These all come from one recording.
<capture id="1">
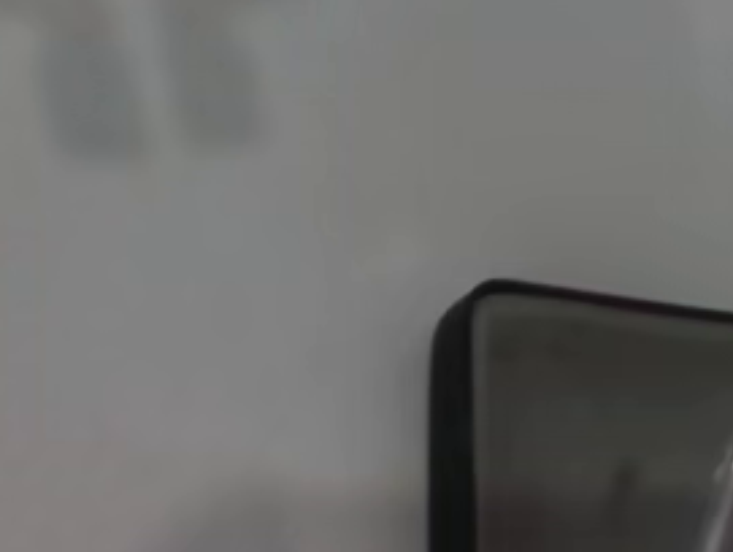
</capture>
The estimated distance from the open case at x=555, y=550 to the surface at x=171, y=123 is 9.0 cm.
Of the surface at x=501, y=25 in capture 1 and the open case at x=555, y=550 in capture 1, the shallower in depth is the open case at x=555, y=550 in capture 1.
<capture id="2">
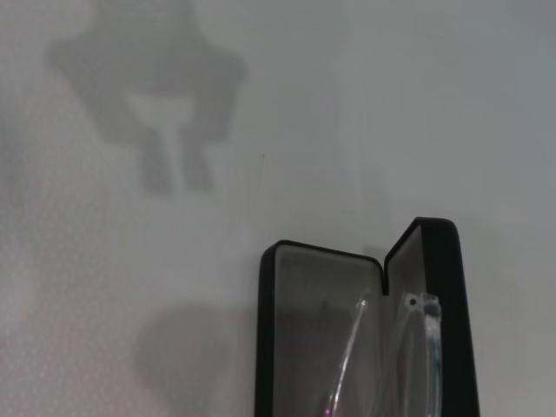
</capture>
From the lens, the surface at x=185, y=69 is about 27.3 cm away.
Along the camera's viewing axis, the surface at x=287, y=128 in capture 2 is 29.1 cm out.
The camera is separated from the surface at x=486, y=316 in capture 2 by 31.1 cm.
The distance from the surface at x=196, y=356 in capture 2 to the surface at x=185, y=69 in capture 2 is 14.5 cm.
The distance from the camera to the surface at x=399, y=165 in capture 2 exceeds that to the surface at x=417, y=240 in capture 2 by 10.7 cm.
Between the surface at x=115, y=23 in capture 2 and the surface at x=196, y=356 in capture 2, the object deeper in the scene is the surface at x=115, y=23 in capture 2.
